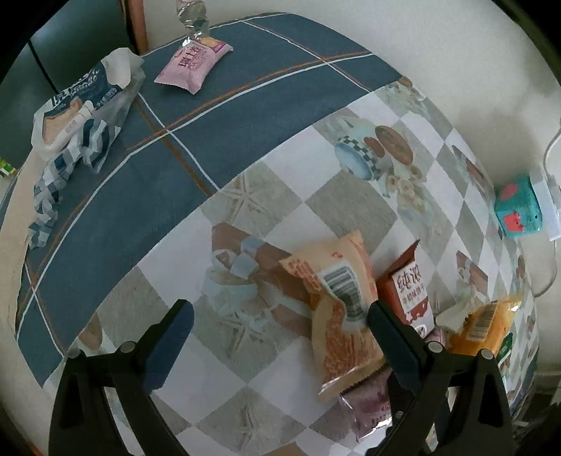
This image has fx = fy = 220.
Give me the range from the camera to the red pack at (410, 291). Answer in mm. Roughly is fine.
133 millimetres
Ranking the surface at (364, 231) and the peach pack at (340, 302) by distance from the camera, which comes out farther?
the surface at (364, 231)
Depth estimate for the surface at (223, 294), please. Answer in mm. Roughly is fine.
137 millimetres
The peach pack at (340, 302) is how far from the surface at (250, 352)? Answer in mm. Roughly is fine.
70 millimetres
how about the surface at (313, 252), is it farther than 70 millimetres from the camera
(yes/no)
yes
How far away from the viewer does the surface at (189, 275) sit? Answer in mm. Roughly is fine.
135 millimetres
What's the distance from my viewpoint to the surface at (149, 104)? Answer in mm. Roughly is fine.
158 millimetres
